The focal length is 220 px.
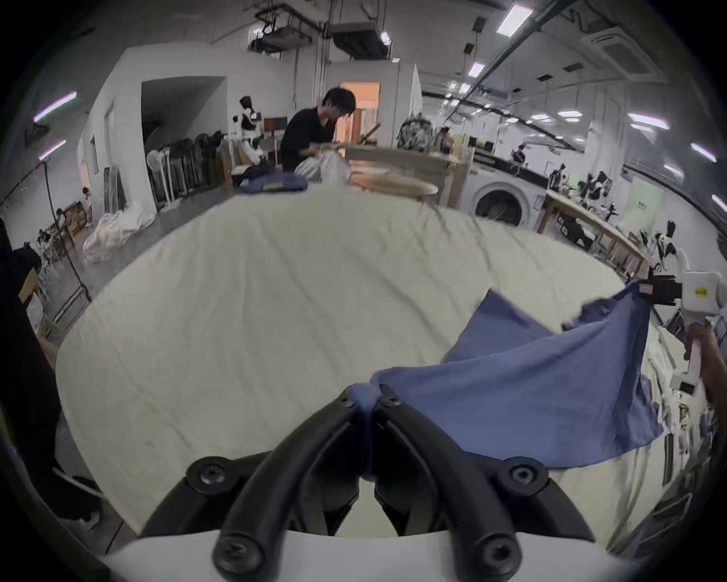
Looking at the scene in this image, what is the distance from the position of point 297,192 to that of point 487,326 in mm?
775

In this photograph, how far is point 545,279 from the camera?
468 mm

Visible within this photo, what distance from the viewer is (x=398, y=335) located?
1.003 ft

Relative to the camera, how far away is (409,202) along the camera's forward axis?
789mm

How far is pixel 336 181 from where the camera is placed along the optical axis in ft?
4.392

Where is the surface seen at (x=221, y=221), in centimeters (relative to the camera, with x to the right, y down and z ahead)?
(-42.6, -20.9, 53.5)

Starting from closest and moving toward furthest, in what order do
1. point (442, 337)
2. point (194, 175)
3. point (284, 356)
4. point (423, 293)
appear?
point (284, 356), point (442, 337), point (423, 293), point (194, 175)

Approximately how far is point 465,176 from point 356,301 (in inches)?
50.37

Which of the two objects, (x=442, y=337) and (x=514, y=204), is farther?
(x=514, y=204)

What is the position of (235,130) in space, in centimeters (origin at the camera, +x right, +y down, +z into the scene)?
(-195.7, -245.5, 229.6)

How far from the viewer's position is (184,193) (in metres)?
2.862

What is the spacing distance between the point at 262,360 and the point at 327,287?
0.539 ft

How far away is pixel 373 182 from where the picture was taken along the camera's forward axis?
1514mm

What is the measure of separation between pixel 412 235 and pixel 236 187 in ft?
12.113

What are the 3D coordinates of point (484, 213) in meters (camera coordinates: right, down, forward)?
(0.825, -0.536, 1.273)

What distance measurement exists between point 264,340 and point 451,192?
1.559 m

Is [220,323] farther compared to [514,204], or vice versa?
[514,204]

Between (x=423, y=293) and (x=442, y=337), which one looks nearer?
(x=442, y=337)

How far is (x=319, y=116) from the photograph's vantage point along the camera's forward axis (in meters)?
1.188

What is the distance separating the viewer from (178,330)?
0.261 metres

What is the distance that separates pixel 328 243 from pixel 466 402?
0.406 meters

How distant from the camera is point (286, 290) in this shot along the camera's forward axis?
35.0 cm

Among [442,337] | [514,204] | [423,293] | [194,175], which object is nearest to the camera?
[442,337]
